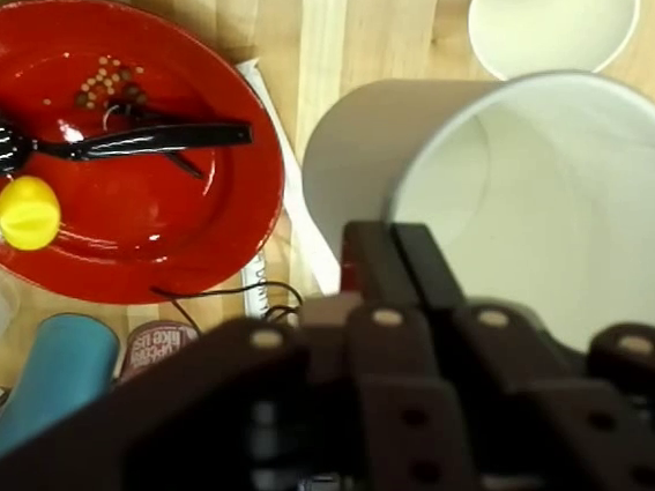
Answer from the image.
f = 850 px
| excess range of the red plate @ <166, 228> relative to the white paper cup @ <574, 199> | 387 millimeters. |
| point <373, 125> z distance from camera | 212 millimeters. |
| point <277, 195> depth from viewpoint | 568 millimeters. |
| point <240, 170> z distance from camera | 567 millimeters. |
